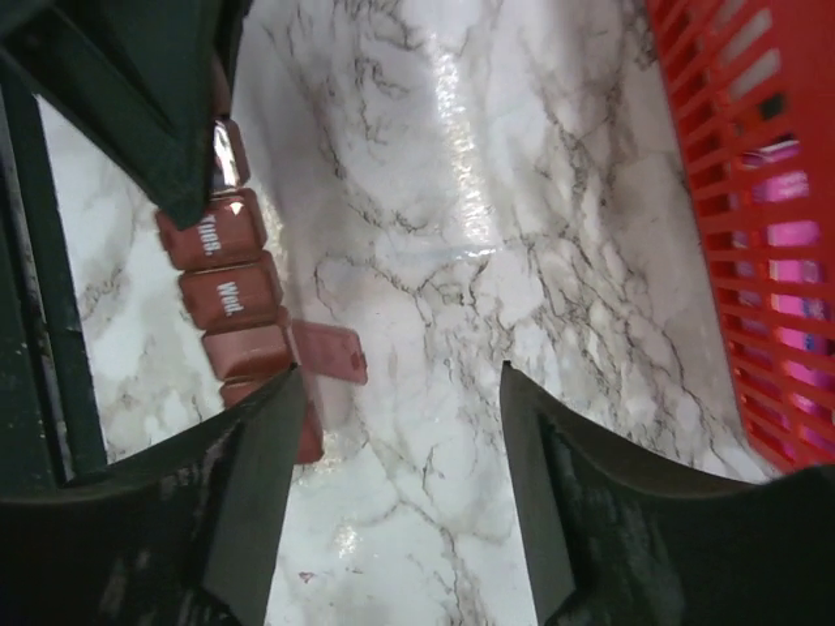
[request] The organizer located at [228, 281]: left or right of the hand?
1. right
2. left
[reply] 2. left
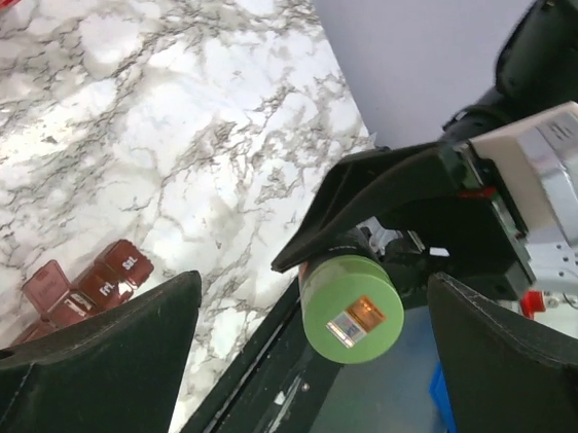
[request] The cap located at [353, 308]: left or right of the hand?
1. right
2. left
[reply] 1. right
